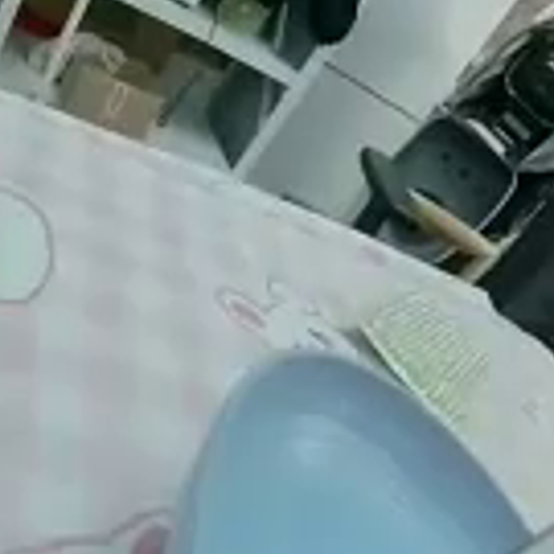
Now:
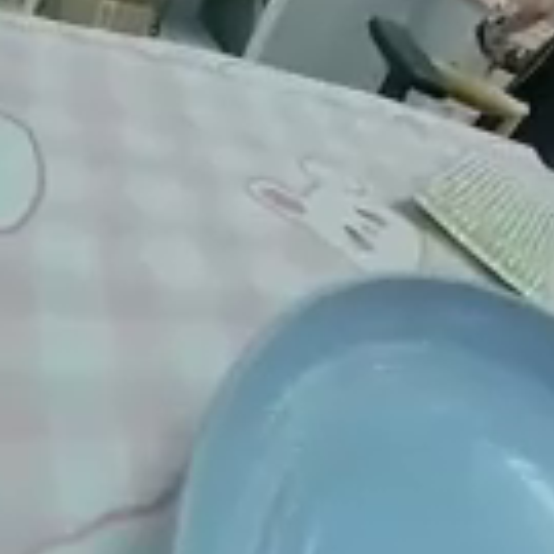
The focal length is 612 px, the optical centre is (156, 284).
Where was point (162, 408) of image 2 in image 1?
[120, 465]
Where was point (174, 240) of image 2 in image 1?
[150, 332]
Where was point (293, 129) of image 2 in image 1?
[267, 250]
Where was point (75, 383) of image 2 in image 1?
[56, 434]
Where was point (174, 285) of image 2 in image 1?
[145, 369]
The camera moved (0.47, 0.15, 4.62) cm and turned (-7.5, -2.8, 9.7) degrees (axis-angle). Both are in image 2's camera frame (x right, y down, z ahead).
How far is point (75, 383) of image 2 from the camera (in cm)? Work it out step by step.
Match in image 1: (56, 434)
Lens distortion: small
Corrected for the turn = (56, 434) rotated by (7.5, 2.8, -9.7) degrees = (108, 363)
Disparity in x = 108 − 75 = 33 px
Pixels from centre = 108 − 156 = -48 px
Depth = (focal length × move right − pixels from centre × move ahead) / disparity = (612 × 0.47 − (-48) × 4.62) / 33 = (287.64 − (-221.76)) / 33 = 509.4 / 33 = 15.4 cm
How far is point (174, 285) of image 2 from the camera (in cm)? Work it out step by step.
Match in image 1: (145, 369)
Lens distortion: small
Corrected for the turn = (145, 369) rotated by (7.5, 2.8, -9.7) degrees = (182, 287)
Disparity in x = 182 − 174 = 8 px, too small to triangulate
Depth ≈ 20.1 cm
